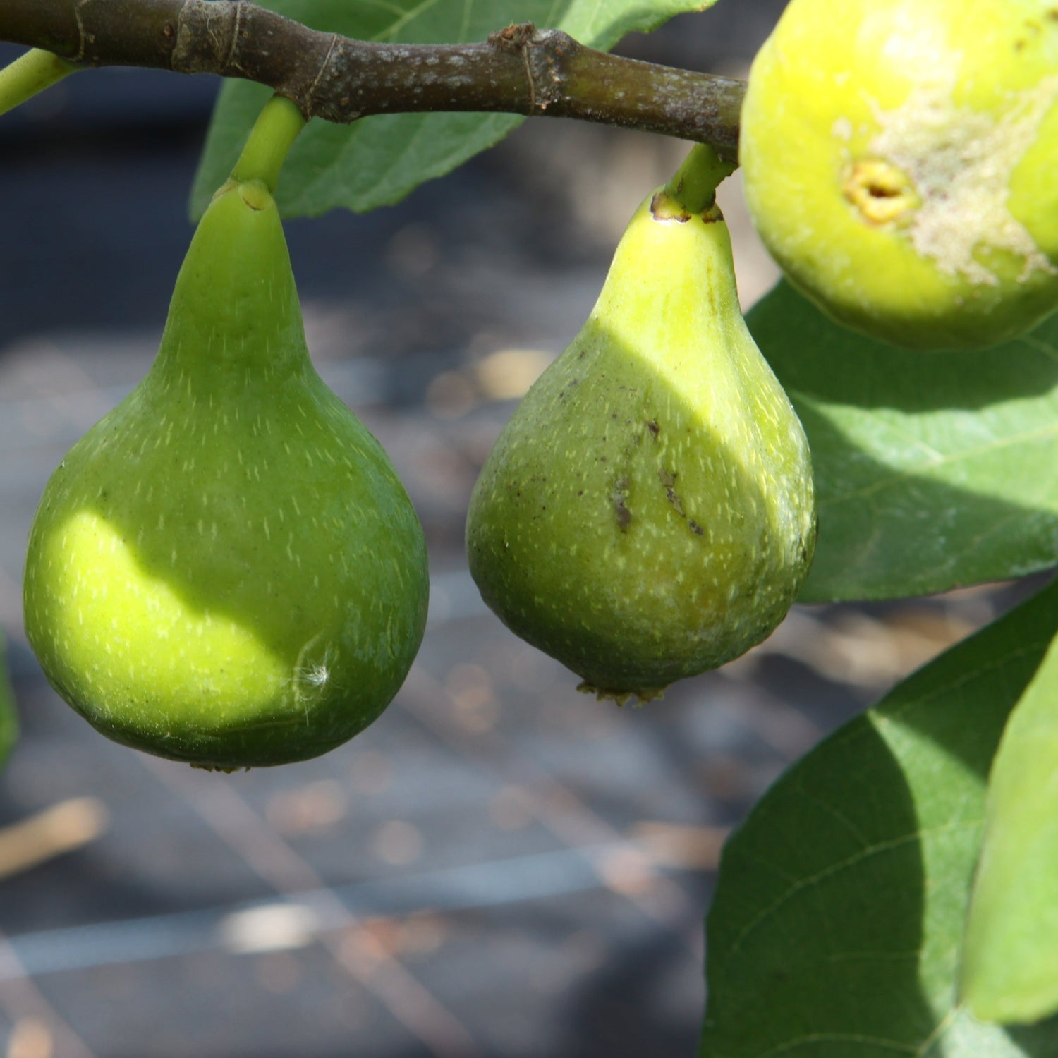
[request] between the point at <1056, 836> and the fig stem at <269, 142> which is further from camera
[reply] fig stem at <269, 142>
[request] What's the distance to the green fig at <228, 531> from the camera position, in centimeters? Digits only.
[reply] 22.1
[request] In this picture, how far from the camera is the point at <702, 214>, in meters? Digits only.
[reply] 0.238
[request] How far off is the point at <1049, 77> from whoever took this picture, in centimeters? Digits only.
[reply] 18.5
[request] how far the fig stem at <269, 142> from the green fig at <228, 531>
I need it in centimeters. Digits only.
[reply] 4.4
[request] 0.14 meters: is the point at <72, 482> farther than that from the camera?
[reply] yes
